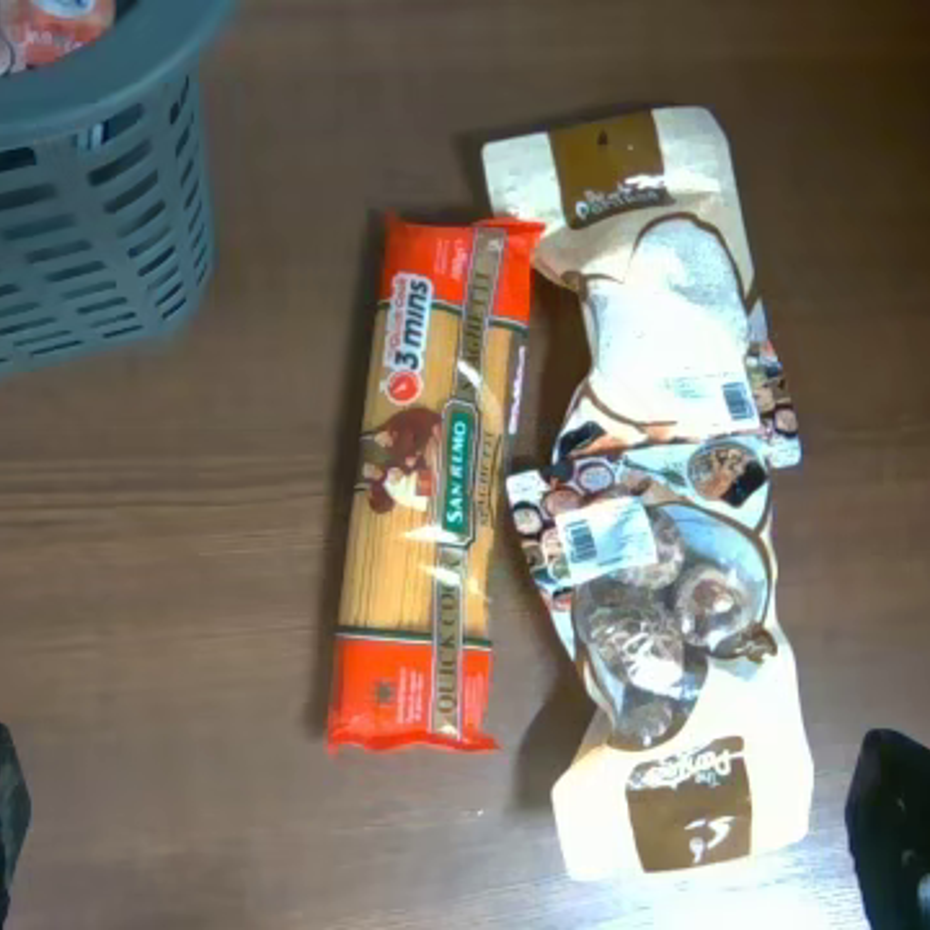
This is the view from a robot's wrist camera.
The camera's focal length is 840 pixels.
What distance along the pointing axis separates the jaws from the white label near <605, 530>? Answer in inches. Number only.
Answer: 13.3
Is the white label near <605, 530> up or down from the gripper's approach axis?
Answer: down
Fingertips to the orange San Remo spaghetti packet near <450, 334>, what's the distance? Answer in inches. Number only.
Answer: 15.1
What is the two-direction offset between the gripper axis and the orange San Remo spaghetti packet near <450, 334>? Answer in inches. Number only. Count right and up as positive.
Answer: +0.1, -2.2
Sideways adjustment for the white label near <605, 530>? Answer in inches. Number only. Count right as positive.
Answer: +3.5
